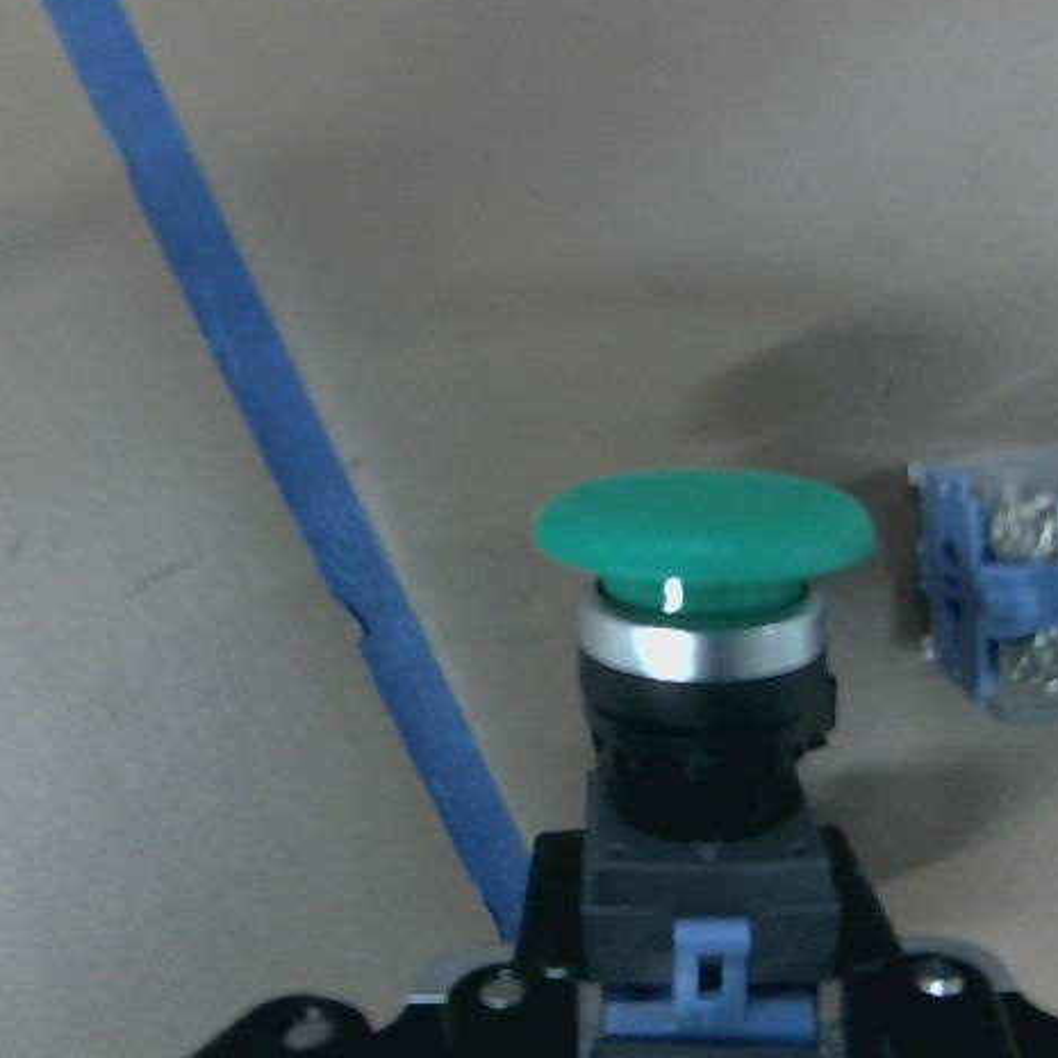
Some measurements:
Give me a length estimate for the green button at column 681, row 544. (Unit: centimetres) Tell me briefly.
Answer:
I'd put the green button at column 681, row 544 at 4.0 centimeters.
